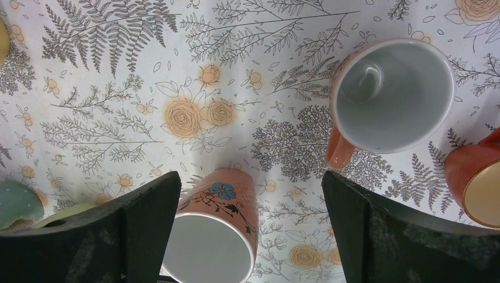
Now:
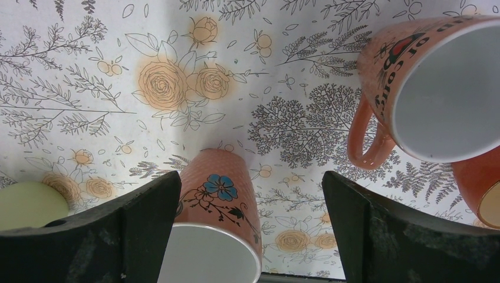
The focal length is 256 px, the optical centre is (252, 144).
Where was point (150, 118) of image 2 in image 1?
[174, 145]
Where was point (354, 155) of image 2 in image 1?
[331, 160]
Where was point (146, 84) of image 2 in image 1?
[170, 118]
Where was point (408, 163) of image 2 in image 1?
[401, 172]
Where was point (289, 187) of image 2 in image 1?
[294, 200]
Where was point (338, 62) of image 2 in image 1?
[317, 87]
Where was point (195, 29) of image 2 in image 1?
[203, 74]
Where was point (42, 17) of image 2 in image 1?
[102, 78]
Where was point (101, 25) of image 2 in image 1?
[139, 79]
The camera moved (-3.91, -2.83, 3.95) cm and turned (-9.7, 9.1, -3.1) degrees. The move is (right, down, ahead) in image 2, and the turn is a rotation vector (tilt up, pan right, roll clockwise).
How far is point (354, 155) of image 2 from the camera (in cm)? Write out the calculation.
In image 1: (331, 160)
Lens distortion: small
Corrected for the turn = (331, 160) rotated by (9.7, -9.1, 3.1) degrees = (288, 120)
Shift in x = 288 − 354 = -66 px
Pixels from centre = 288 − 252 = 36 px
Depth = (focal length × move right − pixels from centre × move ahead) / shift = (256 × (-3.91) − 36 × 3.95) / (-66) = (-1000.96 − 142.2) / (-66) = -1143.16 / (-66) = 17.3 cm
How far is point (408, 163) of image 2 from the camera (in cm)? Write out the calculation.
In image 1: (401, 172)
Lens distortion: small
Corrected for the turn = (401, 172) rotated by (9.7, -9.1, 3.1) degrees = (350, 134)
Shift in x = 350 − 408 = -58 px
Pixels from centre = 350 − 252 = 98 px
Depth = (focal length × move right − pixels from centre × move ahead) / shift = (256 × (-3.91) − 98 × 3.95) / (-58) = (-1000.96 − 387.1) / (-58) = -1388.06 / (-58) = 23.9 cm
